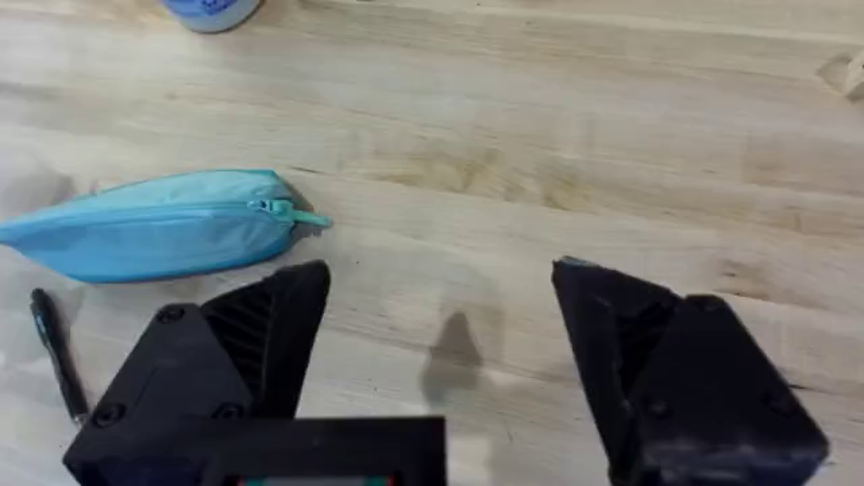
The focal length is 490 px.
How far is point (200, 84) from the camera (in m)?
0.50
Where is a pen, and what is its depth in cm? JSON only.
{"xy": [43, 309], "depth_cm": 44.5}
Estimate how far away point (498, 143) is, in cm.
43.0
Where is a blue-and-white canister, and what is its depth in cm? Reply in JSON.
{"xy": [213, 20], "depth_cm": 49.5}
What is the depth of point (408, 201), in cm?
42.8
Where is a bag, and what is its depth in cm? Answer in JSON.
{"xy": [181, 224], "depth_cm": 36.4}
